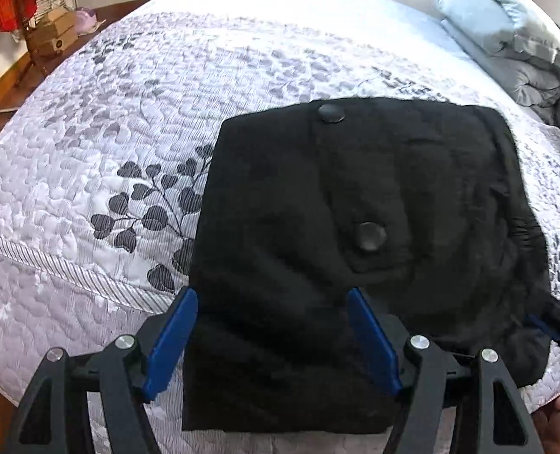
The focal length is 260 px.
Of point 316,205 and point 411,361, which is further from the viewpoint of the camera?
point 316,205

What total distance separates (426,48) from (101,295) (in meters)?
0.960

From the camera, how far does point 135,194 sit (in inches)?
7.86

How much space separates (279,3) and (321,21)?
0.510ft

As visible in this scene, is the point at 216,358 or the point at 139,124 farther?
the point at 139,124

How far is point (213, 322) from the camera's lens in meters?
0.134

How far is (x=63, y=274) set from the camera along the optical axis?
16.1 centimetres

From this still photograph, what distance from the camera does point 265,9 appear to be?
0.509 meters

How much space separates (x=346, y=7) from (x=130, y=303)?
1.006 meters

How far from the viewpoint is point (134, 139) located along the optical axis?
0.748ft

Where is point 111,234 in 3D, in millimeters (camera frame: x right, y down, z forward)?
(-137, 6, 182)

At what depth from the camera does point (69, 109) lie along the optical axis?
0.238 metres

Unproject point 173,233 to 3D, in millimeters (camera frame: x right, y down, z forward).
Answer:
(-83, 5, 193)

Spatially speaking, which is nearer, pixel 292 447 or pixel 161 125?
pixel 292 447

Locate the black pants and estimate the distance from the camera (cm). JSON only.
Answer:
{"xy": [357, 244], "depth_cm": 13.7}

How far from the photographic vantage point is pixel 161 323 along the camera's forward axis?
0.272 feet

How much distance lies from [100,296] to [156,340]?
133 millimetres

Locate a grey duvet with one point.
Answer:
(526,77)

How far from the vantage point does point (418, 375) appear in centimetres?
5.7
